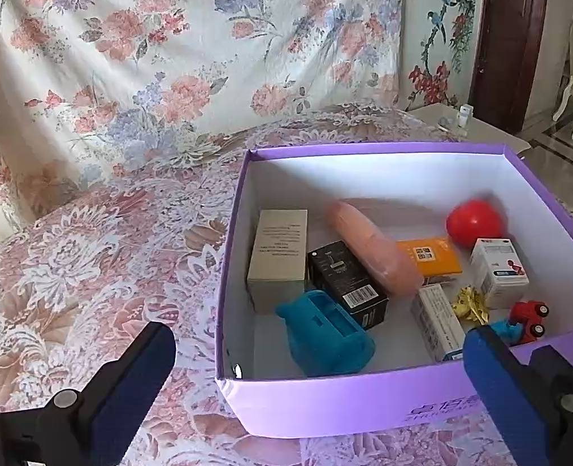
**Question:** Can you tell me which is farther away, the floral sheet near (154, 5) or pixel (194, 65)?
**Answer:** pixel (194, 65)

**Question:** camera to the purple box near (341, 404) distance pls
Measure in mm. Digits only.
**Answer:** 186

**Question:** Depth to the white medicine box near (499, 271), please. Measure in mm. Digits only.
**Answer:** 288

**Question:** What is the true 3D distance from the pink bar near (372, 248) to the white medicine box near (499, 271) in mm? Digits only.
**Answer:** 132

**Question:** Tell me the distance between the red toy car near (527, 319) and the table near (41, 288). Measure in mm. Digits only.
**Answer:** 560

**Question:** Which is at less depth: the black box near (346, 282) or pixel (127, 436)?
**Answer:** pixel (127, 436)

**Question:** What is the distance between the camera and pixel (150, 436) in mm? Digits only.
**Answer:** 245

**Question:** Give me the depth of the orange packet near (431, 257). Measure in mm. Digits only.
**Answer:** 328

